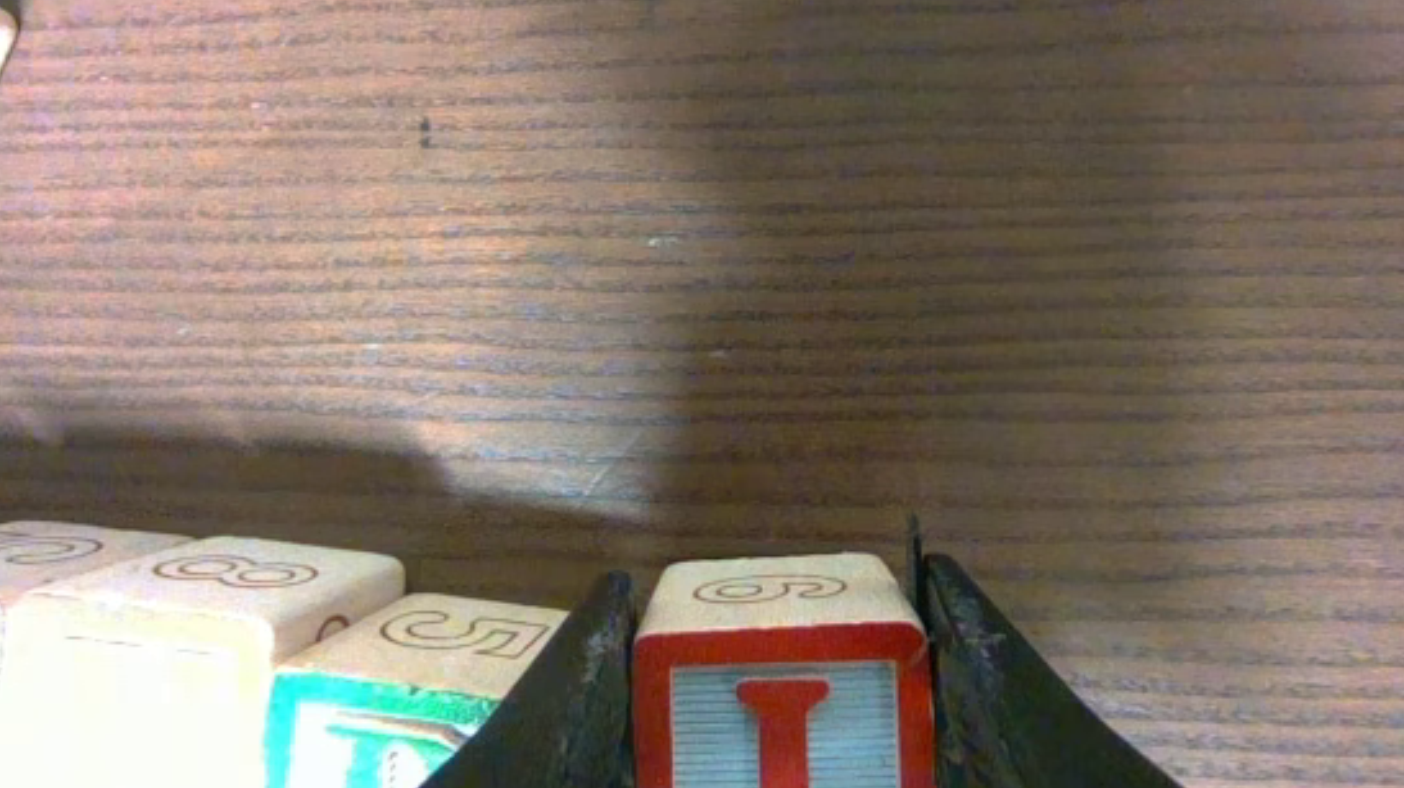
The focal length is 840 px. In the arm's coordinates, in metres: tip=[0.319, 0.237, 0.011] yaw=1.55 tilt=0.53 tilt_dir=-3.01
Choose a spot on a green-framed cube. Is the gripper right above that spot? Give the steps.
Green-framed cube: pixel (376, 704)
Where the gripper would land: (762, 646)
Offset right in the image ≈ -0.041 m
Offset up in the image ≈ -0.004 m
Image right, in the arm's axes = (cos(yaw), sin(yaw)) = (cos(1.55), sin(1.55)) = (0.021, 1.000)
Image up, in the arm's axes = (-sin(yaw), cos(yaw)) = (-1.000, 0.021)
Move = offset right · image right + offset up · image up = -0.041 · (0.021, 1.000) + (-0.004) · (-1.000, 0.021) = (0.003, -0.041) m
Goal = tip + move = (0.319, 0.237) + (0.003, -0.041) = (0.322, 0.196) m
Distance to move = √(0.003² + (-0.041)²) = 0.041 m
Lined up (within 0.02 m)? 0.041 ≥ 0.02, so no
